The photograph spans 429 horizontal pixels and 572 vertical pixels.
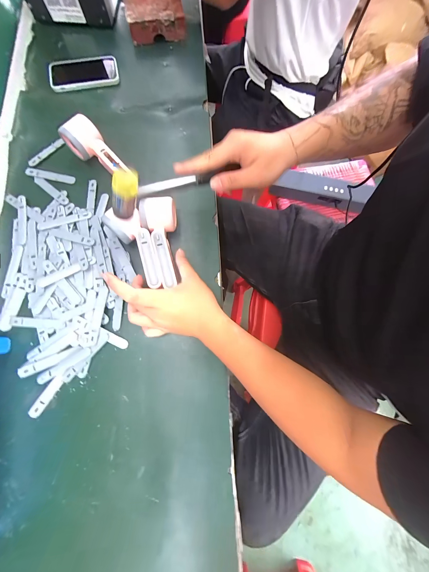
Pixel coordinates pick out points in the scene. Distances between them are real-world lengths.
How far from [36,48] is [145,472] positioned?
0.888m

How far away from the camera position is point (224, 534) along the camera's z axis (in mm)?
297

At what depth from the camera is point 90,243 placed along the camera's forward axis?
36.6cm

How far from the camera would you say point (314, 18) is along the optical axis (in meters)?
0.456

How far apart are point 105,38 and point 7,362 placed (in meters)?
0.753

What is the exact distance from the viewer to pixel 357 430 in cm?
23.0

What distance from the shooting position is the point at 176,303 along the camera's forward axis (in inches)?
11.47

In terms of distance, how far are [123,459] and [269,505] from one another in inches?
9.84

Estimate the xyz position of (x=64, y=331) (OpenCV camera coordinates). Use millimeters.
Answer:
(-247, 74, 340)

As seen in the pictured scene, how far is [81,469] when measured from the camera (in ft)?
1.022

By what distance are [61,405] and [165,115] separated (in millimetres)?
593

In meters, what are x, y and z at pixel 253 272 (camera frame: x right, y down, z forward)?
(0.097, -0.035, 0.522)

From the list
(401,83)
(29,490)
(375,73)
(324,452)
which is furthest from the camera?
(375,73)

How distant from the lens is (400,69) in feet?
0.907

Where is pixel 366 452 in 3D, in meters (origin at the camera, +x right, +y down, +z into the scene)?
(0.160, 0.174, 0.217)

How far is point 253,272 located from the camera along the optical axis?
0.521 meters

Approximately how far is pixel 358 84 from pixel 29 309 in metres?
1.815

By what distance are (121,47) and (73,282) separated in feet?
2.060

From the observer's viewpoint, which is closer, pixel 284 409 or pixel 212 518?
pixel 284 409

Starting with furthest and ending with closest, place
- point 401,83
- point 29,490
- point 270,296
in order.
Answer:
point 270,296 > point 29,490 > point 401,83

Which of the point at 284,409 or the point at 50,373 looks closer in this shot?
the point at 284,409

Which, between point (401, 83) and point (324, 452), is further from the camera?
point (401, 83)

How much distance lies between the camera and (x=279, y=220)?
0.491 m
